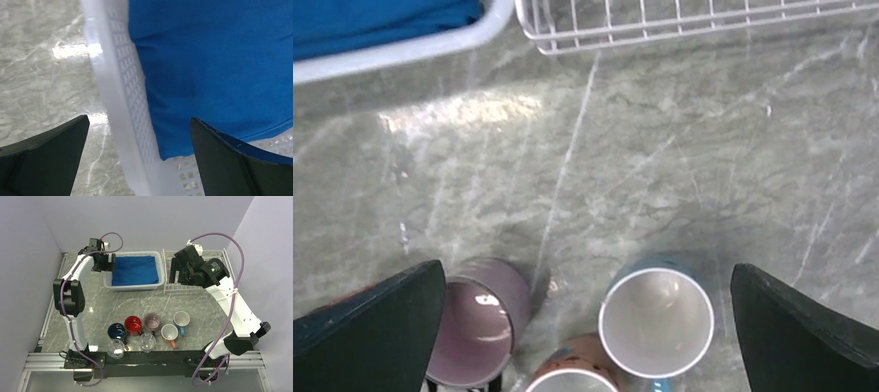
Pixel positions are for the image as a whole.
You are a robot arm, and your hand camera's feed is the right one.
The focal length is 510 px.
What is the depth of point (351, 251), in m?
0.48
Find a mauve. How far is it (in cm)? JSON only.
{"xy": [479, 318], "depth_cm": 47.5}
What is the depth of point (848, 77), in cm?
43.0
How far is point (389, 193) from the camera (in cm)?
46.7
